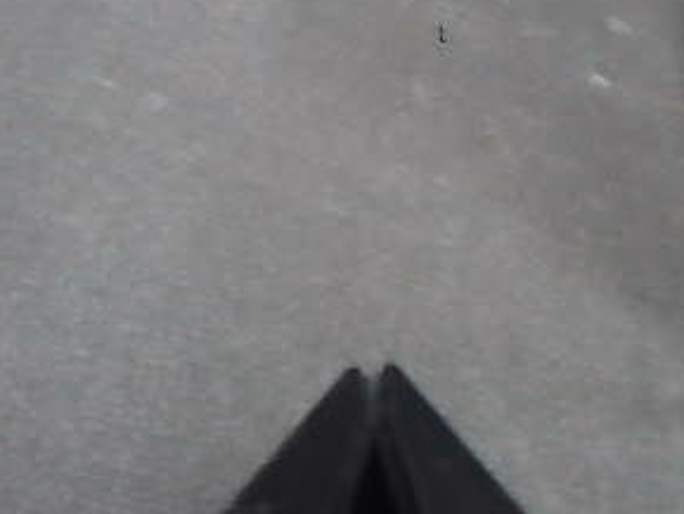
**Question:** What is the distance between the camera and the spot at column 102, row 356? [cm] No need to be exact.
**Answer:** about 28 cm

**Question:** Range to the spot at column 405, row 512? [cm] No need to be exact.
**Answer:** about 9 cm

**Question:** I'd like the distance from the camera to the spot at column 164, row 247. [cm] No need to be exact.
**Answer:** about 31 cm

**Question:** Report the depth value at the spot at column 13, row 415. [cm] No need to be exact.
**Answer:** about 25 cm

**Question:** Is the spot at column 573, row 221 further away from the camera than the spot at column 531, row 503? Yes or no?
**Answer:** yes

**Question:** distance camera the spot at column 462, row 150
[cm] No need to be exact.
**Answer:** about 40 cm

